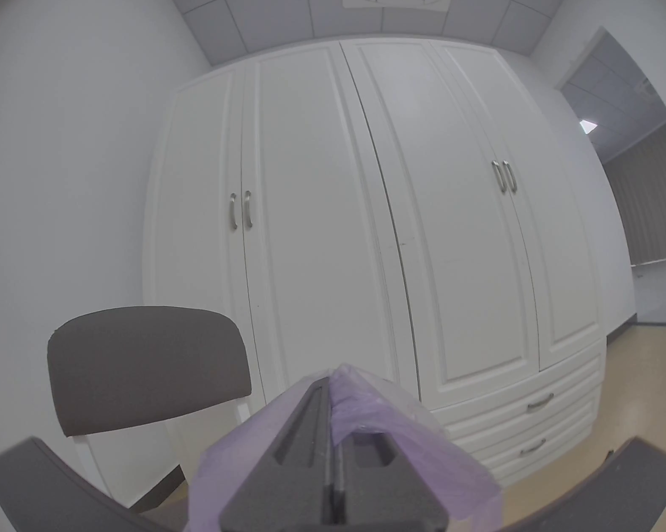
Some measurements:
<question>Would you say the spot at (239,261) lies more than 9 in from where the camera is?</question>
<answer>yes</answer>
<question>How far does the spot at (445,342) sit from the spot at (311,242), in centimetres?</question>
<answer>42.9</answer>
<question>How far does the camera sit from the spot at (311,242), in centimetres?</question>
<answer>55.6</answer>
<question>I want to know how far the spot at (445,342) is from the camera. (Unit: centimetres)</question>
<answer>50.1</answer>
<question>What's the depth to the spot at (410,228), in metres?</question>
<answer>0.544</answer>
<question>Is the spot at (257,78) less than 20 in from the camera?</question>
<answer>no</answer>
